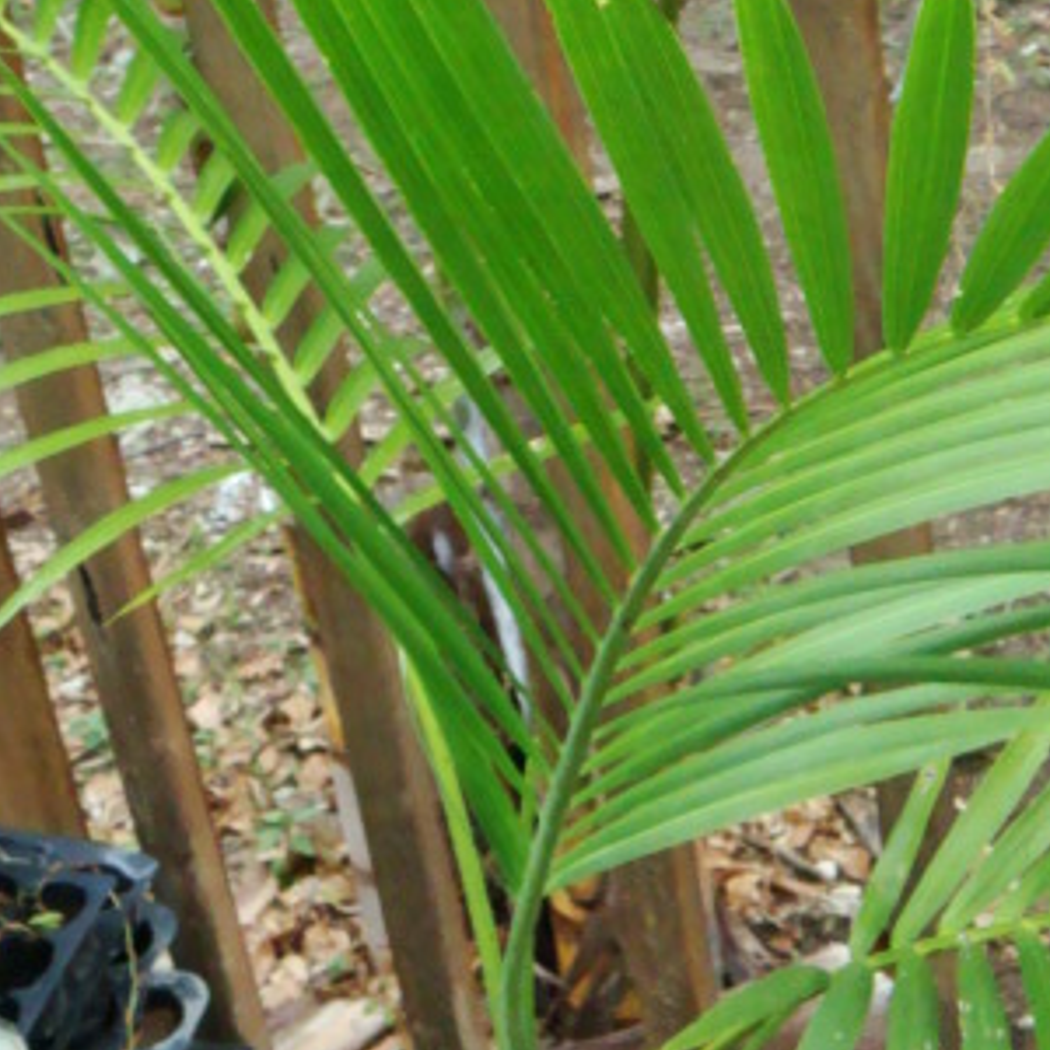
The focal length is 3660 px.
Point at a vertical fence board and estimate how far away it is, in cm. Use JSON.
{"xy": [526, 22], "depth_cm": 161.9}
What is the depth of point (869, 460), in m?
1.272
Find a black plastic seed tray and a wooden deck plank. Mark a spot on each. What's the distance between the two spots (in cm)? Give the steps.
Black plastic seed tray: at (61, 932), depth: about 176.6 cm
Wooden deck plank: at (78, 477), depth: about 180.3 cm
Offset in the image plane: about 22.1 cm
Depth offset = 180.3 - 176.6 = 3.7 cm
Distance = sqrt(offset in the image plane^2 + depth offset^2) = sqrt(22.1^2 + 3.7^2) = 22.4 cm
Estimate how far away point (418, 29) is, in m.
1.195
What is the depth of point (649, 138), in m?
1.201
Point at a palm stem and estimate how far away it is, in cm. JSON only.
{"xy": [530, 908], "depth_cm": 140.9}
